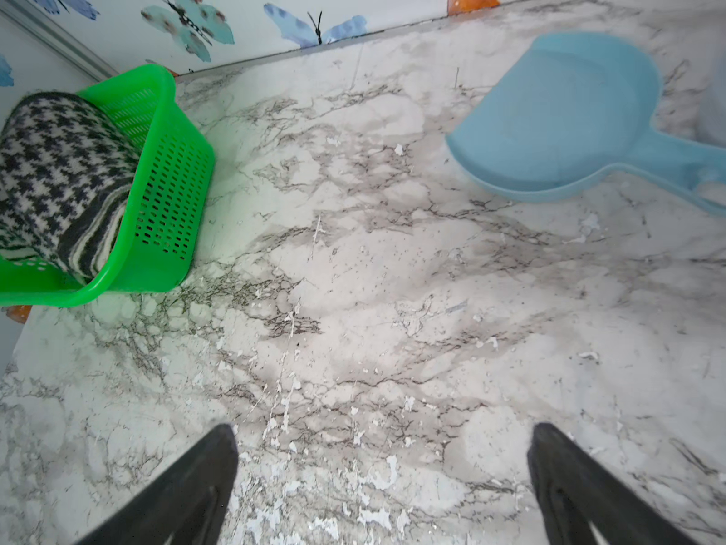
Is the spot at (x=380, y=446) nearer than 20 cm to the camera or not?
no
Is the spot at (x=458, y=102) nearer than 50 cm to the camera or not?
yes
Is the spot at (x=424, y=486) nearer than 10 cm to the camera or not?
no
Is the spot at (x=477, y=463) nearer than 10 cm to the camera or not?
no
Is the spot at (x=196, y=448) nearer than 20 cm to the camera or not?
yes
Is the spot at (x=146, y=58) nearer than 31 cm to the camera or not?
no
